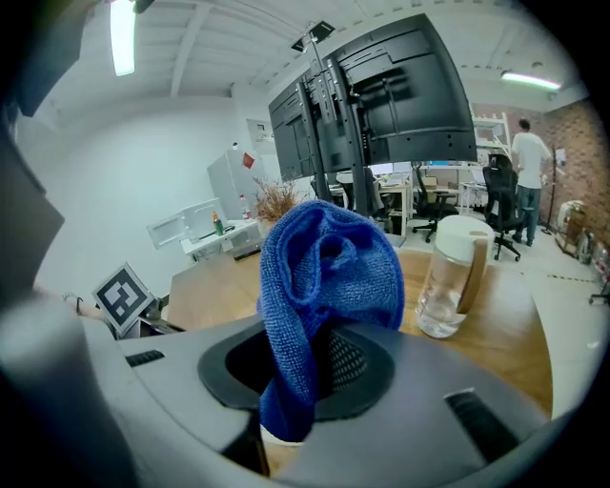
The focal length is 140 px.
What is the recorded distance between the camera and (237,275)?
0.432 metres

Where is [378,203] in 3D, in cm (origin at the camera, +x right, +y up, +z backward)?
(98.1, 51.8, -170.9)

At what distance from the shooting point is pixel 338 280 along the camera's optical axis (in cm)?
8.5

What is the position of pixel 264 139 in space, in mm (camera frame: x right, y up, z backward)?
(-610, 1639, -1948)

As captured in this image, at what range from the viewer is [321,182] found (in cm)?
68.9

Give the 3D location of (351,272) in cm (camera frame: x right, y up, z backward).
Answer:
(3.0, -1.8, -8.7)

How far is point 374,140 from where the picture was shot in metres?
0.508

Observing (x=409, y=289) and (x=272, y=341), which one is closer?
(x=272, y=341)

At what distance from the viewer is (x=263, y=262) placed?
0.246 feet

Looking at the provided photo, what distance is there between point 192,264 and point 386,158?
90.46 inches

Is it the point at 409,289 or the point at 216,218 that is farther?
the point at 216,218

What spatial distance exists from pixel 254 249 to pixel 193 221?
27.49 inches

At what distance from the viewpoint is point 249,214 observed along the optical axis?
3.523 feet

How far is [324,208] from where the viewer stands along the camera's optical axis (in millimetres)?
92

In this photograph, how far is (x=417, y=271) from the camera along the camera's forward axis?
27.8 centimetres

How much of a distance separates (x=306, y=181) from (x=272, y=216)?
2.433m

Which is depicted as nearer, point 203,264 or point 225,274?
point 225,274

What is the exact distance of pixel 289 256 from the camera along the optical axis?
82mm

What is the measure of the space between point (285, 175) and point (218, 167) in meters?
0.991

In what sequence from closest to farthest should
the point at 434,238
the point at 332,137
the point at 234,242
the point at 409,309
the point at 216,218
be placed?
the point at 409,309 → the point at 332,137 → the point at 216,218 → the point at 234,242 → the point at 434,238

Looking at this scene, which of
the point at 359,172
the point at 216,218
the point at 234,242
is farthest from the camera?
the point at 234,242

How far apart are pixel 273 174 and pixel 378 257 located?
95.28 inches

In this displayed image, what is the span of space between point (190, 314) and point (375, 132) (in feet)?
2.991
